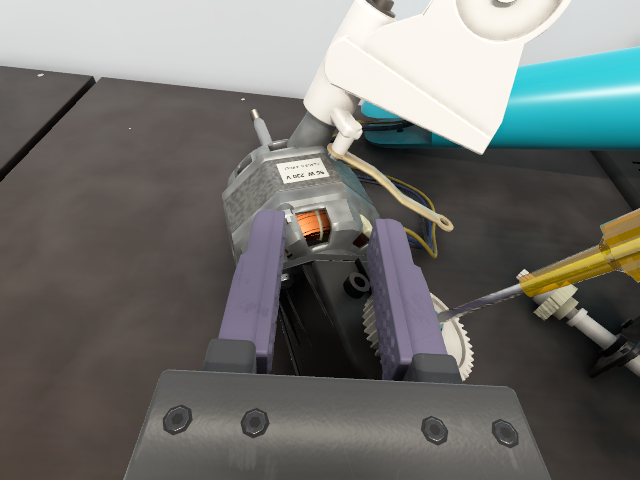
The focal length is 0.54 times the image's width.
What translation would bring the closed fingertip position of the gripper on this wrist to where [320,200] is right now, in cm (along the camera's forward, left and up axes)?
(2.9, 0.3, 1.5)

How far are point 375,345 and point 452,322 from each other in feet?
0.118

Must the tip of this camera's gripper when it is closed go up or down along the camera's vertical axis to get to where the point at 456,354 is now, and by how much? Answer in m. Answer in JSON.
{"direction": "down", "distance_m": 0.042}

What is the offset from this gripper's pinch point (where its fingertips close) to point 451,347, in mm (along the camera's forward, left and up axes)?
(-8, -42, -40)

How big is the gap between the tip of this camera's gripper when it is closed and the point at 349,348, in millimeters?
42

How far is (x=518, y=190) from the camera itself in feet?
0.963

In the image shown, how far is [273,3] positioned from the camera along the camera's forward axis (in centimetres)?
30.6

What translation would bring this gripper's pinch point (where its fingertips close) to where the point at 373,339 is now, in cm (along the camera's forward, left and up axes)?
(-1.5, -1.4, -3.5)

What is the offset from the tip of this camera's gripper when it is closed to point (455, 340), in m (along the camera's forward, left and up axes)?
(-0.005, -0.045, -0.038)

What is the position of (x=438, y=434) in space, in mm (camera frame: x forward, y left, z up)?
(62, -21, -34)

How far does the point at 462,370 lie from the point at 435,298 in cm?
2.8

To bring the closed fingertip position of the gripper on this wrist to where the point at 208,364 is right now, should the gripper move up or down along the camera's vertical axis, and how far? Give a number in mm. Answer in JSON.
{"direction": "down", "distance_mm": 29}

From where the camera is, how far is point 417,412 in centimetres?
6.5

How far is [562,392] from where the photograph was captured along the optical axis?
0.188 m

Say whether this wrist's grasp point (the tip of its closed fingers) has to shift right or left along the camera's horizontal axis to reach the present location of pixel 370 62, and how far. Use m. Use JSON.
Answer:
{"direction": "right", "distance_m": 0.019}

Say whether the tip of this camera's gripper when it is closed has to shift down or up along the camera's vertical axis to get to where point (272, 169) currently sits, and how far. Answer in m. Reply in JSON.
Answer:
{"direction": "up", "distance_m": 0.030}

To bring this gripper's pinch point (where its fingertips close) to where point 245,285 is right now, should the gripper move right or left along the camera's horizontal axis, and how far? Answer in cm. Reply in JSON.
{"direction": "left", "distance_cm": 2.3}

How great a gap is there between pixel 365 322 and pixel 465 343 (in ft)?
0.121

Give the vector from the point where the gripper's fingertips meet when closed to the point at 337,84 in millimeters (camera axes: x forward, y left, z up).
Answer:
(29, -5, 67)

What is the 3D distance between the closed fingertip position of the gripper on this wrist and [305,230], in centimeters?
3.0
